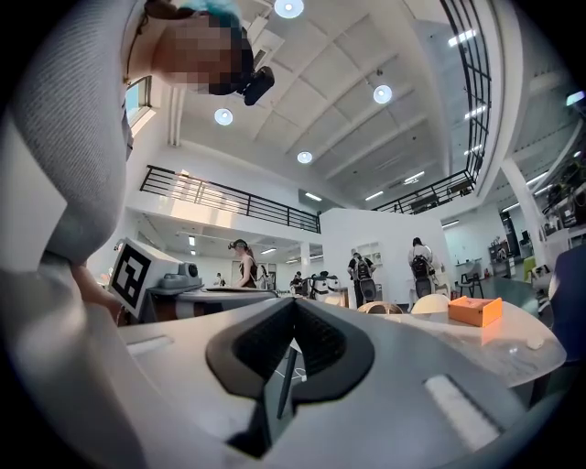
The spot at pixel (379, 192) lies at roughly 756.4 cm from the camera.
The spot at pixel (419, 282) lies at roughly 211.7 cm from the camera.
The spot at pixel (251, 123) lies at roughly 415.3 cm from the camera.
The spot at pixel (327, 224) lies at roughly 532.3 cm from the camera.
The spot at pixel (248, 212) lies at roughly 407.9 cm from the camera.
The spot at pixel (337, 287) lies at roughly 411.2 cm from the camera.
